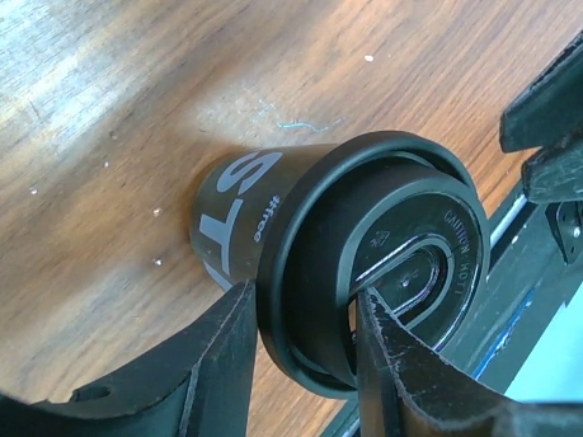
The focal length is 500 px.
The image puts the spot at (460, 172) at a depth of 16.2 cm.
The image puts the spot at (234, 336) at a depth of 10.6 cm.
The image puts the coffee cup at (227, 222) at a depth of 18.3 cm.
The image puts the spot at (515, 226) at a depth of 38.3 cm.
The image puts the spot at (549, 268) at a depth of 41.8 cm.
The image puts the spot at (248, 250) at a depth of 16.5 cm.
